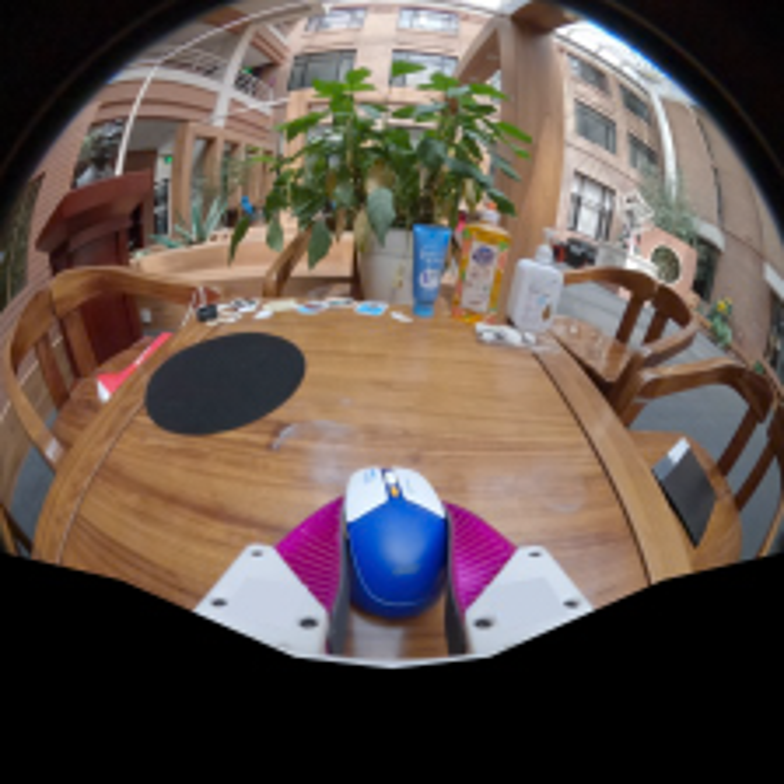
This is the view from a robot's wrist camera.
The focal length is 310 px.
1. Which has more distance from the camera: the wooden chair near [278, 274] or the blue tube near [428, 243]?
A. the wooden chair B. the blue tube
A
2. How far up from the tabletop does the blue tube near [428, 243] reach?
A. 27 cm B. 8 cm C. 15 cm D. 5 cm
C
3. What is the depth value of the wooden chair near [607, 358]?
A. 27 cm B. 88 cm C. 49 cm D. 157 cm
B
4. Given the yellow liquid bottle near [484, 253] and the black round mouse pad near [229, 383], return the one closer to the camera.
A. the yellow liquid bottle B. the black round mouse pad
B
